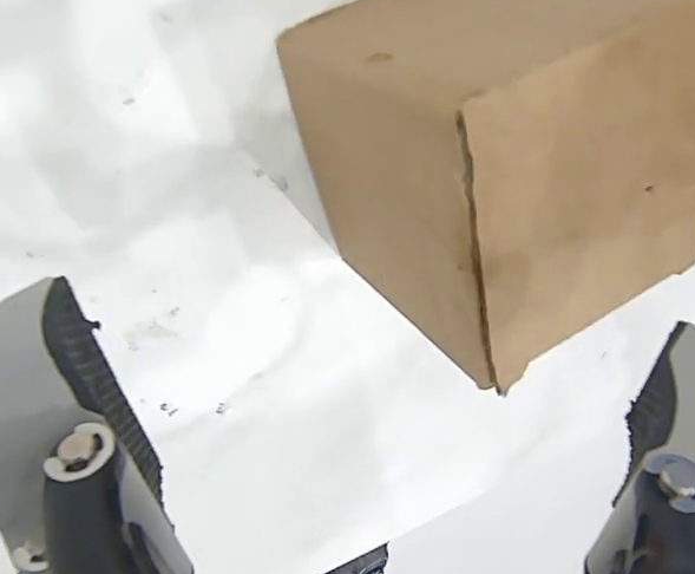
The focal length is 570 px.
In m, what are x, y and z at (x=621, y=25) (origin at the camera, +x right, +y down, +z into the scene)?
(0.056, -0.054, 0.114)

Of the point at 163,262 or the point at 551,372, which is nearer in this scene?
the point at 163,262

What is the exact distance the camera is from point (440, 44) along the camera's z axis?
12.6 cm

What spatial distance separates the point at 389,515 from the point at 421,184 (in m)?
0.25

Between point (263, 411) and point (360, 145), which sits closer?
point (360, 145)

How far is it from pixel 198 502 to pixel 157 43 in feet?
0.59

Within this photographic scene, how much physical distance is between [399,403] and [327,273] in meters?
0.09

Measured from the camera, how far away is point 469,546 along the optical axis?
7.798 feet

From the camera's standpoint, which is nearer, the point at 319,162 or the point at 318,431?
the point at 319,162

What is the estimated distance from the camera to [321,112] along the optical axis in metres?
0.15

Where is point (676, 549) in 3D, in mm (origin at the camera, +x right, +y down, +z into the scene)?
(41, 33, 67)

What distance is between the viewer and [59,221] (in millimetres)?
156

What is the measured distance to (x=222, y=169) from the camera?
17.2 centimetres

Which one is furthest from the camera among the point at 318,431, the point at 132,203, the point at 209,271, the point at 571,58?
the point at 318,431

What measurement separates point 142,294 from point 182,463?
0.264ft

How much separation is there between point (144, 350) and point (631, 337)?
0.31 meters

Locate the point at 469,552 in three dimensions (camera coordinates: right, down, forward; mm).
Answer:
(534, 1165, 2411)

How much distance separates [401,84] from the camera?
4.57 inches

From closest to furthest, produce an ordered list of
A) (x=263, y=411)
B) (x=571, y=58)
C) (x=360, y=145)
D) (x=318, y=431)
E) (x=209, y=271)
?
(x=571, y=58)
(x=360, y=145)
(x=209, y=271)
(x=263, y=411)
(x=318, y=431)

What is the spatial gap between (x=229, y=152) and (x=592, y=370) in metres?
0.29

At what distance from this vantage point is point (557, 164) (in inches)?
4.71

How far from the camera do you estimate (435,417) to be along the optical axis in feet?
0.97

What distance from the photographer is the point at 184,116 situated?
0.522ft
